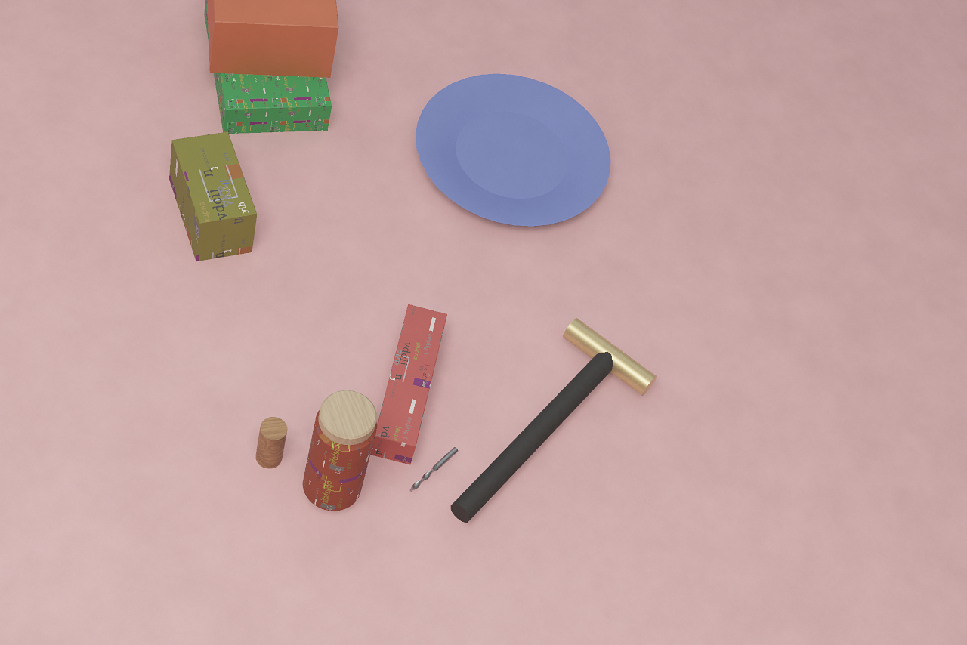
Say how far point <374, 449> is from point <87, 542>. Give it in cm. Just the number.
Answer:
30
Tell me the distance from the camera to the plate @ <513, 149>. Give it in cm. Just the number.
Answer:
216
Camera-wise, the cylinder @ <271, 442> or point <770, 212>, which is closer?
Answer:
cylinder @ <271, 442>
How far is point <865, 397> beyond point <87, 542> as seen from the camera? Give it in cm. Just the number.
Answer:
28
Camera-to-box @ <409, 384> range? Give it in cm. Just the number.
Answer:
190
Please tell me the depth of point <804, 292> as seen from the camera. Give it in cm. Just the number.
Answer:
212
